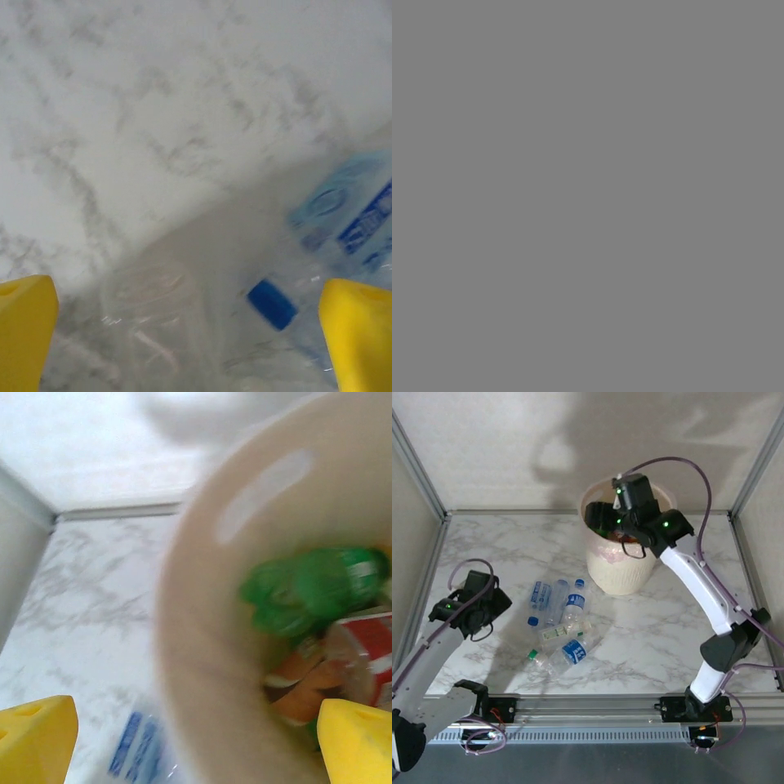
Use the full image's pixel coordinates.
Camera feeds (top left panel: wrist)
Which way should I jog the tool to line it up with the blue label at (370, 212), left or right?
With the gripper as reference, the blue label at (370, 212) sits to the right.
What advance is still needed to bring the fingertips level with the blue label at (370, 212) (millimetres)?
Ignoring sideways offset, the blue label at (370, 212) is ahead of the fingertips along the gripper's axis by 105 mm.
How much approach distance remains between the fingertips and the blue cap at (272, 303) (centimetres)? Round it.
Only counting the approach direction, the blue cap at (272, 303) is forward of the fingertip plane by 8 cm.
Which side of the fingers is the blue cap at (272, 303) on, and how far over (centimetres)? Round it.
Relative to the jaws, the side-to-side position of the blue cap at (272, 303) is 5 cm to the right.
